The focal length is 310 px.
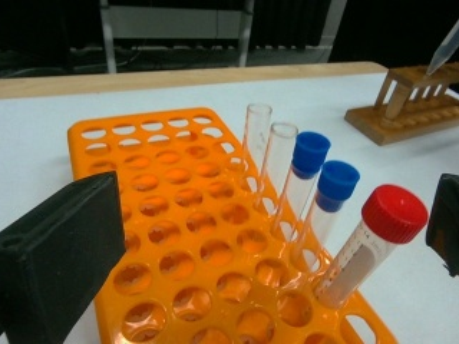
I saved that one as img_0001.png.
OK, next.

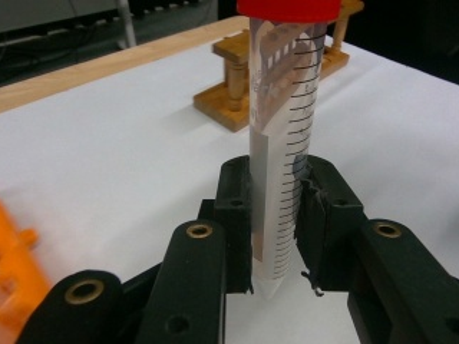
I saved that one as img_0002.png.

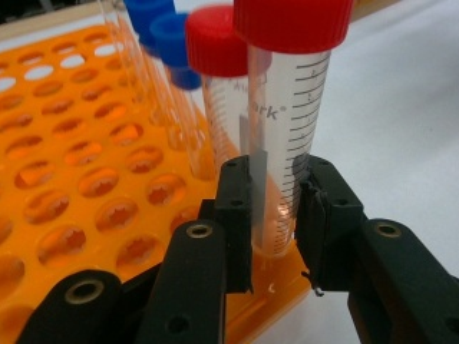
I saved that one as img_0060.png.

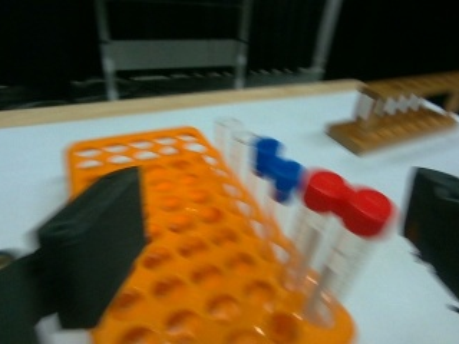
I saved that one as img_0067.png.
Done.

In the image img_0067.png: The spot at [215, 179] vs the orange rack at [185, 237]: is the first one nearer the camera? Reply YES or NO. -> NO
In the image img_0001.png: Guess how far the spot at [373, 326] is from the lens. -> Its depth is about 5.9 in.
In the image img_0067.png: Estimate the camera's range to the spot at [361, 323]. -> It's 8.4 in away.
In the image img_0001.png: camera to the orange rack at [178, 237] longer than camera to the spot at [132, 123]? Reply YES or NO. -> NO
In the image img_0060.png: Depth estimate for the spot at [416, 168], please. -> It's about 7.8 in away.
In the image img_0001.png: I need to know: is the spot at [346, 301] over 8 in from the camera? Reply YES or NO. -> NO
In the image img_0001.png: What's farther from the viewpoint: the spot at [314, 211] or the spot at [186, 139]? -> I think the spot at [186, 139].
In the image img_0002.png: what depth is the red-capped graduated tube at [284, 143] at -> Estimated at 3.1 in.
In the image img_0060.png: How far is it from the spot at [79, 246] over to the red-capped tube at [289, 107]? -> Estimated: 4.1 in.
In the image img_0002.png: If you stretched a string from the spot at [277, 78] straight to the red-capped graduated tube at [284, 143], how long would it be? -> Roughly 0.6 in in a straight line.
